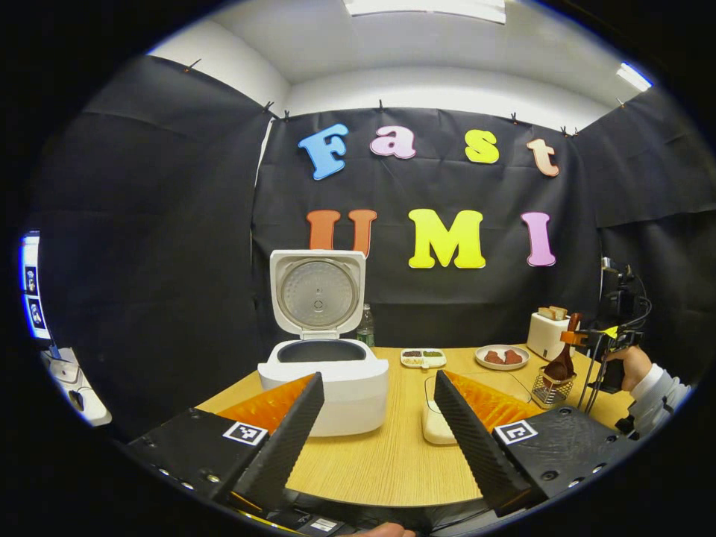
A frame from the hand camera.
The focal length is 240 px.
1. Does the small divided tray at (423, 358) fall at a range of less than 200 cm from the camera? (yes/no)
yes
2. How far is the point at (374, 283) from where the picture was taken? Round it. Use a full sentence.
The point at (374, 283) appears at a camera distance of 102 cm.
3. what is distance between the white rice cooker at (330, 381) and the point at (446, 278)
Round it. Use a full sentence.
The Euclidean distance from the white rice cooker at (330, 381) to the point at (446, 278) measures 79 cm.
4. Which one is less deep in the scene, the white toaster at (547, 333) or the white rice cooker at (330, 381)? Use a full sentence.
Checking the white toaster at (547, 333) against the white rice cooker at (330, 381), the one with less depth is the white rice cooker.
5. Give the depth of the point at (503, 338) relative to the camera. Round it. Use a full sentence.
The distance from the camera to the point at (503, 338) is 90 cm.
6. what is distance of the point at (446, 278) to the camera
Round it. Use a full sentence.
The depth of the point at (446, 278) is 98 cm.
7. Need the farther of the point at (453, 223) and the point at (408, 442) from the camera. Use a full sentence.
In terms of distance to the camera, between the point at (453, 223) and the point at (408, 442) the larger belongs to the point at (453, 223).
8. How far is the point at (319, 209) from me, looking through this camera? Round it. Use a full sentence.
The point at (319, 209) appears at a camera distance of 108 cm.
